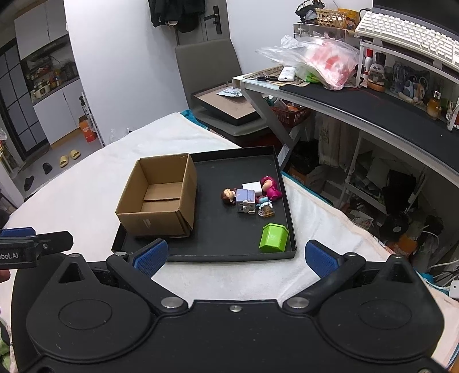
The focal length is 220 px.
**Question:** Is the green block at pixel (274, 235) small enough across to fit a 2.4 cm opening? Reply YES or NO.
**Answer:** NO

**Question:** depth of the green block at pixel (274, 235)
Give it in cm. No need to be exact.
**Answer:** 41 cm.

